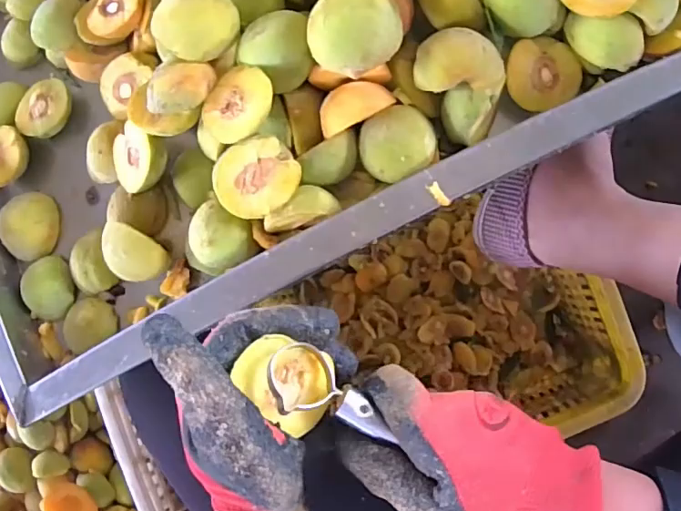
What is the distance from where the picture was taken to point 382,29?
318mm

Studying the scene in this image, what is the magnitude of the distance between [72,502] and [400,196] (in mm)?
530

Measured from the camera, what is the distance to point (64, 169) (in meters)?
0.47

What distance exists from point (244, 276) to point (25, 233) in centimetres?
22.1

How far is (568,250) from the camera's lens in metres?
0.42

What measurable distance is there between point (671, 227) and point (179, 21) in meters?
0.36

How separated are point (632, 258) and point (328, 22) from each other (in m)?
0.27

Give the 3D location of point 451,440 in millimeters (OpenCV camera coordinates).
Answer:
(53, 88, 253)

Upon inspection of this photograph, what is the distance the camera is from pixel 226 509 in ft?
0.85

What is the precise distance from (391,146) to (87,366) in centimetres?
26.7

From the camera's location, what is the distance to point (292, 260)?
0.36 meters

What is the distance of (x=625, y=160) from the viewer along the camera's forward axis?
781mm

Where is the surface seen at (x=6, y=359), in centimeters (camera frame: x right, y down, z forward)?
(-27.3, 7.9, 39.2)

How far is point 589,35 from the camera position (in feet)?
1.11

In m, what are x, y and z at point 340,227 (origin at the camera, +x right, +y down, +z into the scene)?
(0.000, -0.018, 0.359)

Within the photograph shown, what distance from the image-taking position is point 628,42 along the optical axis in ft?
1.11

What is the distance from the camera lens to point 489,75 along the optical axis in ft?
1.11
